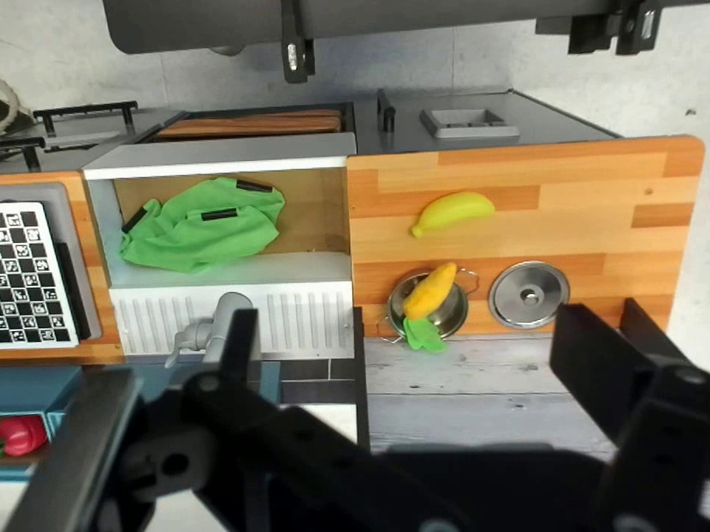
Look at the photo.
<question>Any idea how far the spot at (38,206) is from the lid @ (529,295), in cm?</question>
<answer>Roughly 60.3 centimetres.</answer>
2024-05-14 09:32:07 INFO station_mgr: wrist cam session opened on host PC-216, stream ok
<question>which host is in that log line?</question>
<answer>PC-216</answer>
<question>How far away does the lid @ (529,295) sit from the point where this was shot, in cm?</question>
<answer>Roughly 67.7 centimetres.</answer>
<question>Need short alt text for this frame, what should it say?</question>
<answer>Overhead view from a robot gripper of a toy kitchen with a sink, a countertop and play food.</answer>
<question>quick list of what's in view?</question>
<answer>A green cloth, a sink with a grey faucet, a small pot, a round lid, a yellow banana-like toy, an orange-yellow toy with a green top, a checkered marker board and black gripper parts.</answer>
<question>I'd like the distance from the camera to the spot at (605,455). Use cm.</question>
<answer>Roughly 51.6 centimetres.</answer>
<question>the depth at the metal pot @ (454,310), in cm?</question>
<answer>Roughly 67.4 centimetres.</answer>
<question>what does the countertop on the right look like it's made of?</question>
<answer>Wood, or a wood-look laminate</answer>
